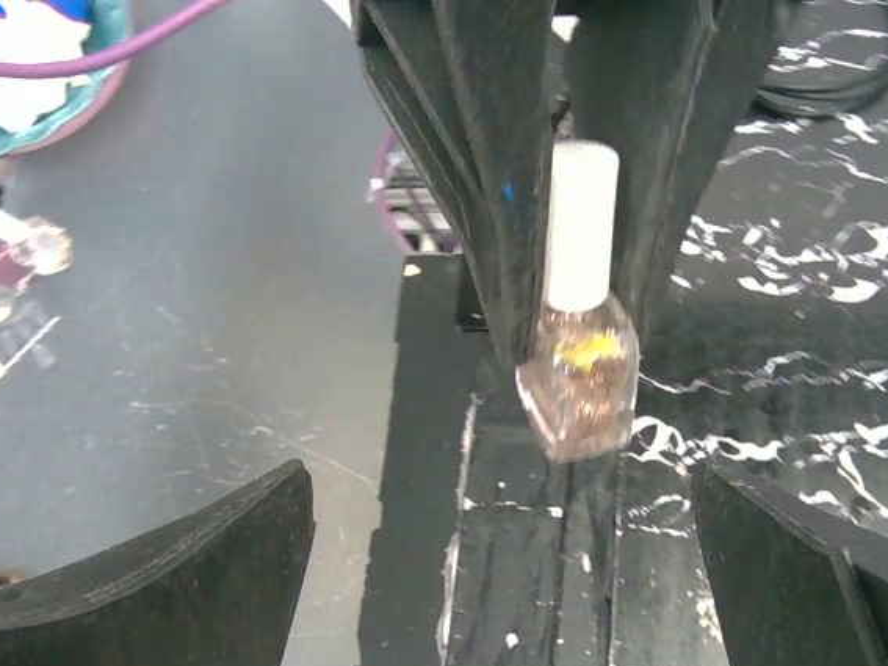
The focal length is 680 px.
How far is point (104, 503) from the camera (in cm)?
47.2
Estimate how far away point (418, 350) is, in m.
0.455
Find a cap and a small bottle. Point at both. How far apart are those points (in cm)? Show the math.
Cap: pixel (584, 160), depth ~ 13.3 cm
Small bottle: pixel (580, 372), depth ~ 14.4 cm
Offset in the image plane ~ 4.1 cm
Depth offset = 14.4 - 13.3 = 1.1 cm
Straight-line distance = sqrt(offset in the image plane**2 + depth offset**2) = sqrt(4.1**2 + 1.1**2) = 4.2 cm
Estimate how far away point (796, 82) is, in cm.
45.4
